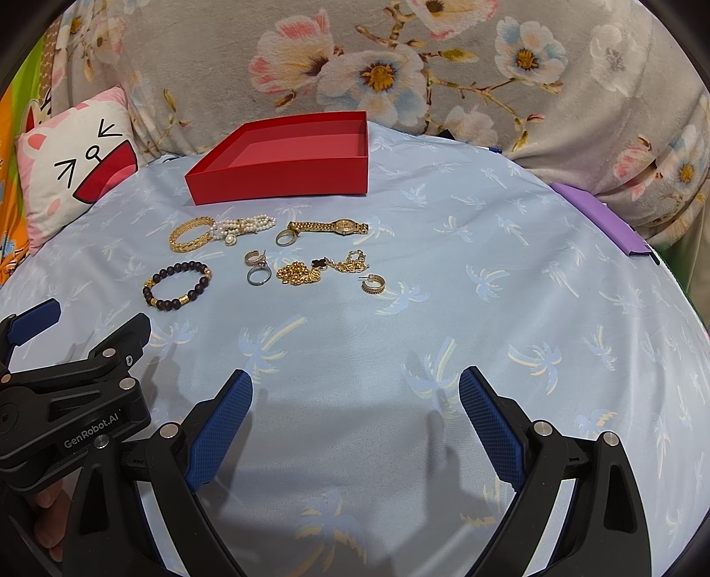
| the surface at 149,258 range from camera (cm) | 23.1 |
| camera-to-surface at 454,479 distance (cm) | 10.7 |
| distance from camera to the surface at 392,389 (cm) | 14.6 |
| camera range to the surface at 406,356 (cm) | 16.2 |
